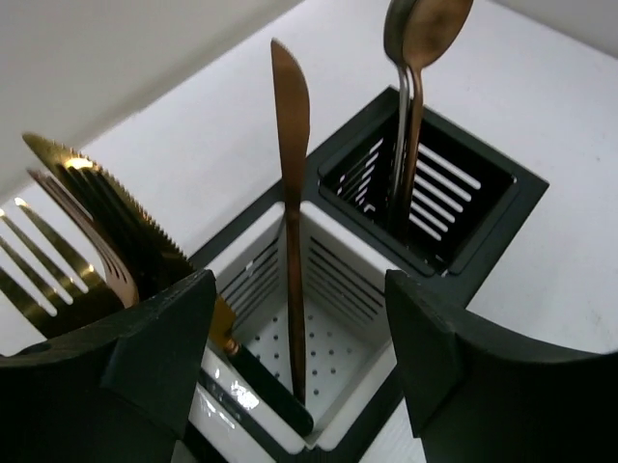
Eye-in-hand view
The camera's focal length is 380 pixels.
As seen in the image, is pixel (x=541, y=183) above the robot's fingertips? yep
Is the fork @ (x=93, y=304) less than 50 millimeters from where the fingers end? nope
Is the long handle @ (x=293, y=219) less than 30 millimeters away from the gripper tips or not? nope
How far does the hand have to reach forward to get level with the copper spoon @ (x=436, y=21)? ~118 millimeters
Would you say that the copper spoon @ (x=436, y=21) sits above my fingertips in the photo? yep
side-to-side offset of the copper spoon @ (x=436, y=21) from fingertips right: 68 millimeters
